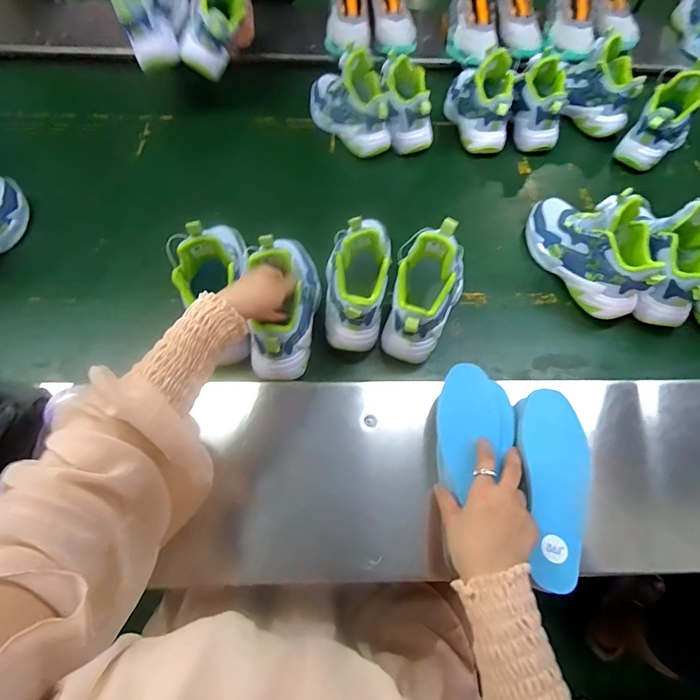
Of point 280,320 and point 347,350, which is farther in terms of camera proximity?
point 347,350

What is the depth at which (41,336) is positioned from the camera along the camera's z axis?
2.079ft

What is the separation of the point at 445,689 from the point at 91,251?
2.695 feet

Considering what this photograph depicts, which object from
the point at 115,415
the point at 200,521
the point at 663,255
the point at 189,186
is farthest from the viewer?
the point at 189,186

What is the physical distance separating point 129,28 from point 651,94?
993mm

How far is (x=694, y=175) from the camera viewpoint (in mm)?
856

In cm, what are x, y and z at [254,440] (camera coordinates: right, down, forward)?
(-12.9, 12.3, 55.6)

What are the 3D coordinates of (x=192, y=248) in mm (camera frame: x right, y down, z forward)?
(-198, -127, 517)

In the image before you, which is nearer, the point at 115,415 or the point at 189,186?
the point at 115,415

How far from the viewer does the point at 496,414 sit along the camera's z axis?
50.0 centimetres

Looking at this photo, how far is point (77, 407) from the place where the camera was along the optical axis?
0.351m

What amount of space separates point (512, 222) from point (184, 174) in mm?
643

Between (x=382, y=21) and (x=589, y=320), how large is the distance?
801 millimetres

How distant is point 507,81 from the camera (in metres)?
0.809

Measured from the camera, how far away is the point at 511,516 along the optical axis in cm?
39.9

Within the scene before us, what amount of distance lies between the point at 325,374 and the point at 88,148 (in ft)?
2.399

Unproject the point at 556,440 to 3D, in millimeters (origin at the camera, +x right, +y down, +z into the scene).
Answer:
(242, 107, 482)

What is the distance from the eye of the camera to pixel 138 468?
34.6cm

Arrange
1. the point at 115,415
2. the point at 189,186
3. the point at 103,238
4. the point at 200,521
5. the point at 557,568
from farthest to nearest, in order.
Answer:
the point at 189,186 → the point at 103,238 → the point at 200,521 → the point at 557,568 → the point at 115,415

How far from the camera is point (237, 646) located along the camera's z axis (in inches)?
9.77

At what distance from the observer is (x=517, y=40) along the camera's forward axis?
98.2cm

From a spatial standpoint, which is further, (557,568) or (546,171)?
(546,171)

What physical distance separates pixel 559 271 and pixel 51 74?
1270 mm
